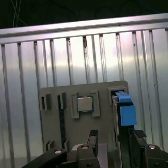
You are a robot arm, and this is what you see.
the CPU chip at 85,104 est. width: 1.3 inches
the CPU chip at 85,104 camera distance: 13.6 inches
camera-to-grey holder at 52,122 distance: 14.1 inches
